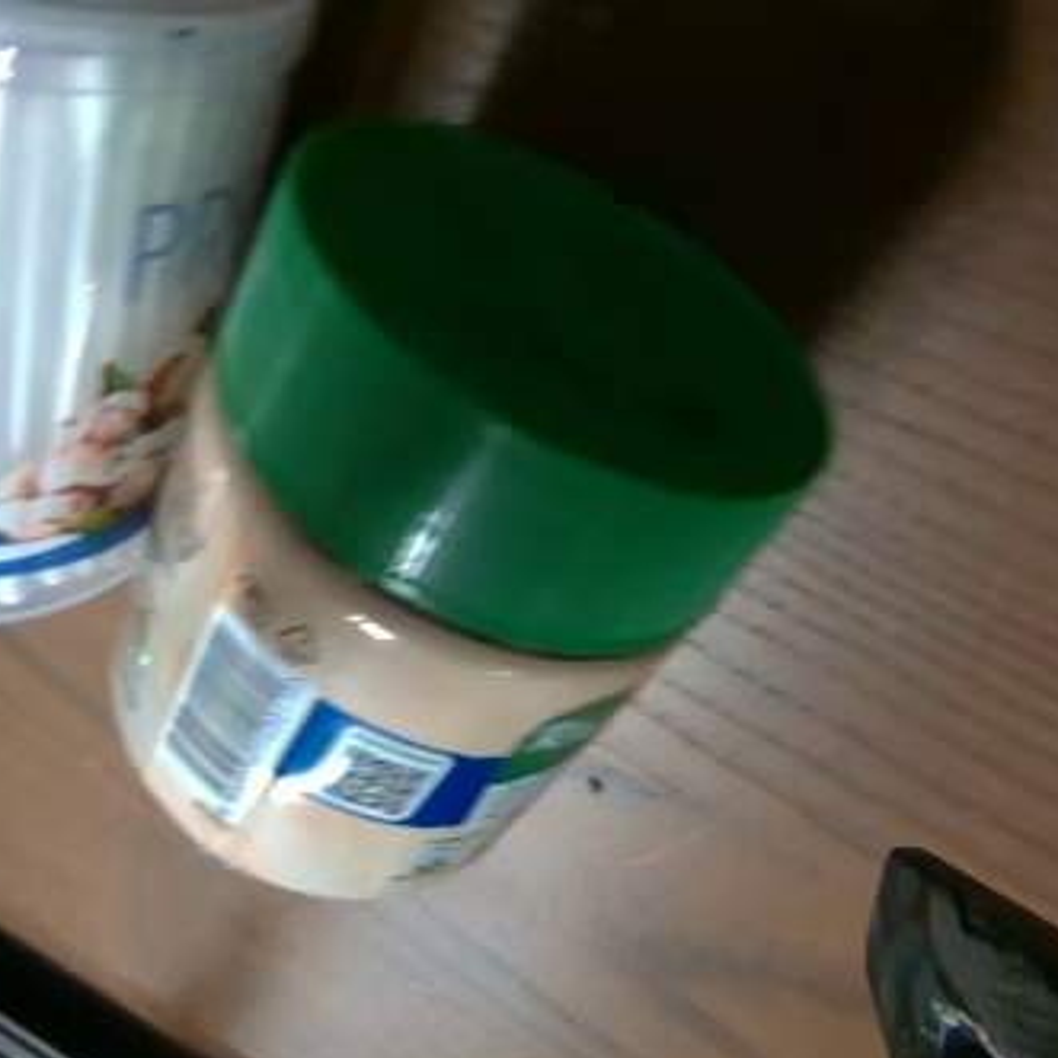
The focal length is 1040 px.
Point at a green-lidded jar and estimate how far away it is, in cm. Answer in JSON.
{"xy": [506, 452], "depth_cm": 9.0}
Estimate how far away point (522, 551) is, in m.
0.096
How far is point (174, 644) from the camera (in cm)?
12.4
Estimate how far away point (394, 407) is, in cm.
9.2
